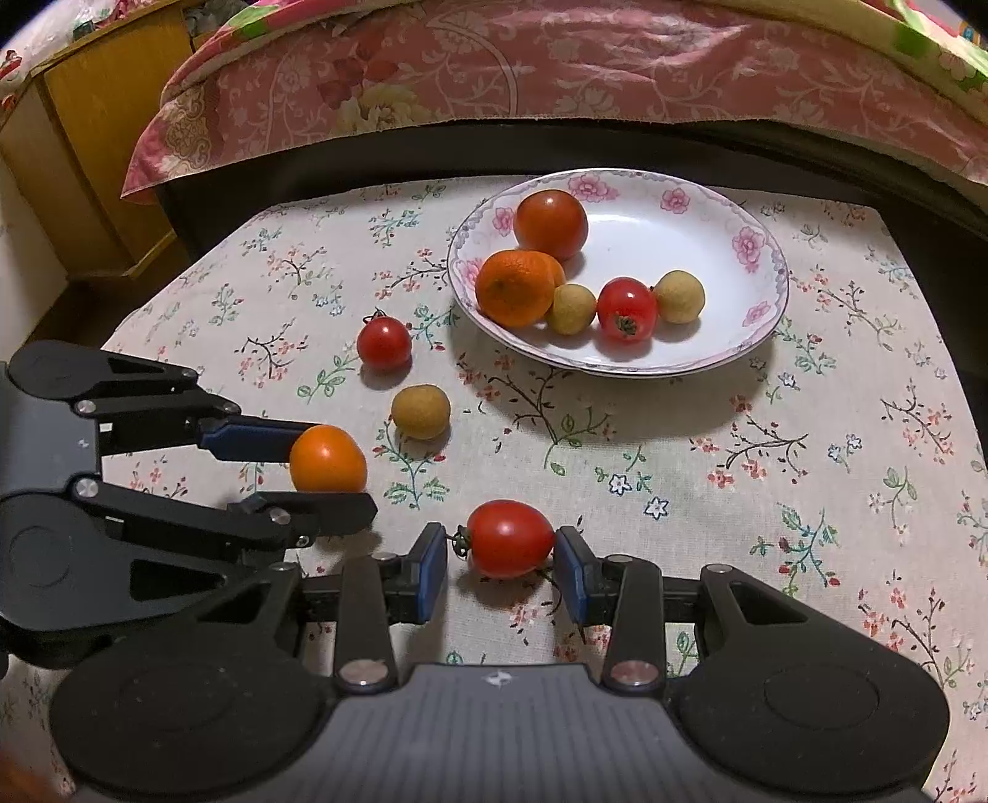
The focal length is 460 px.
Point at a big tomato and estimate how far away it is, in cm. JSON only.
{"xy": [549, 222], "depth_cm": 22.5}
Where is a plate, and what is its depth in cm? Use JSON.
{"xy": [725, 206], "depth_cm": 22.8}
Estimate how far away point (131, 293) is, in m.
0.695
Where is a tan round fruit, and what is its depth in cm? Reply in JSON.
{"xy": [421, 412], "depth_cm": 19.1}
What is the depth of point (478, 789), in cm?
3.6
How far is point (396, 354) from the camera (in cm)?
21.8
